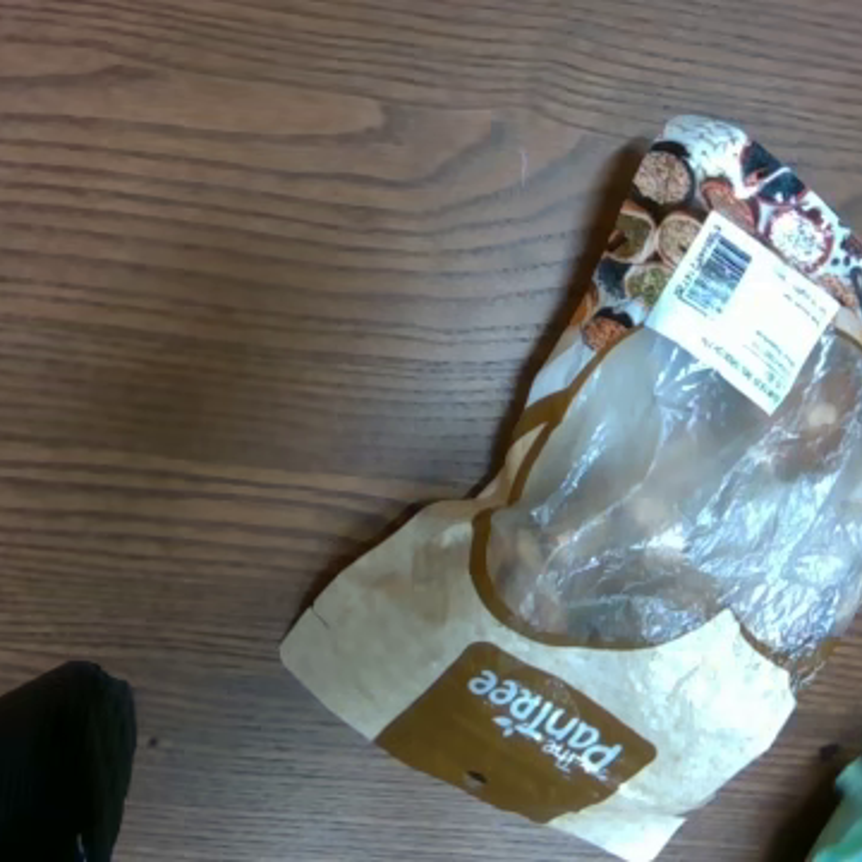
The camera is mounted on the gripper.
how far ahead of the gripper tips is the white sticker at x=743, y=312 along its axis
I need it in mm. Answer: Around 139 mm
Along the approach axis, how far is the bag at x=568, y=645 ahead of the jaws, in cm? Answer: Around 10.2 cm
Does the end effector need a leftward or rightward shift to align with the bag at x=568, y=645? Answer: Right
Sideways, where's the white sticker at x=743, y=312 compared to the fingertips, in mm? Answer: 70 mm right
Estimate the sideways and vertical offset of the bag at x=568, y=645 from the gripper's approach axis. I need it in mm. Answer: 22 mm right, 79 mm down
